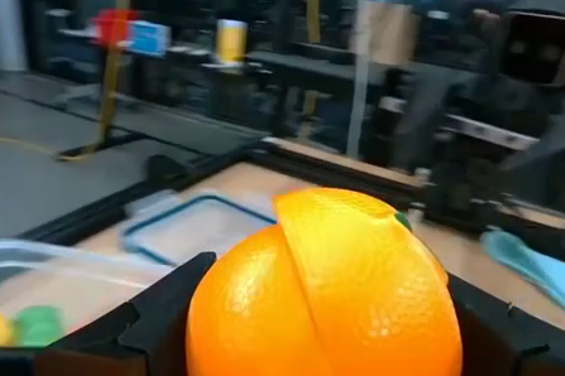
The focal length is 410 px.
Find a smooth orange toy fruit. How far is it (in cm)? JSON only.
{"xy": [324, 340], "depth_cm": 6.6}
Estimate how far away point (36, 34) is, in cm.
412.8
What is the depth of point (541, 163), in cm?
21.5
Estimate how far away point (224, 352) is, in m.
0.069
